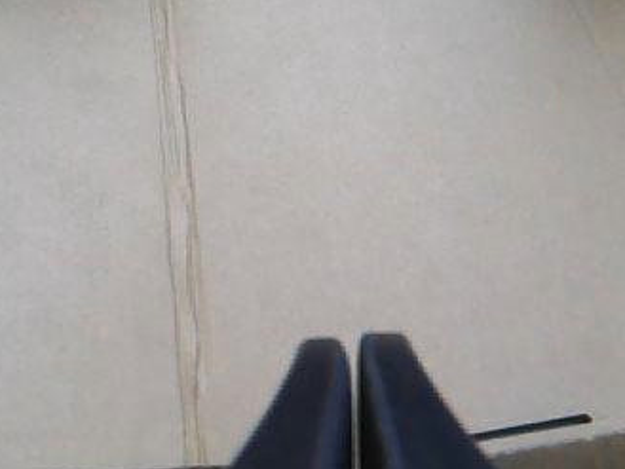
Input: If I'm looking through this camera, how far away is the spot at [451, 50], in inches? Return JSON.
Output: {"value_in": 14.4}
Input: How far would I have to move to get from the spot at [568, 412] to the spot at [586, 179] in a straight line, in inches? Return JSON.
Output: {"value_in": 3.5}
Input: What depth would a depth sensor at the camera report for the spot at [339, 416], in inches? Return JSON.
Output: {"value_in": 3.8}
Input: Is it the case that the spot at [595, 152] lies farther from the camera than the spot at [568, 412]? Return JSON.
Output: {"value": true}
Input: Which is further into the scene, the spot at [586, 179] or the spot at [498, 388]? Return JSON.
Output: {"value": "spot at [586, 179]"}
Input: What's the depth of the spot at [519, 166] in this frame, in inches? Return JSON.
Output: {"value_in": 13.1}
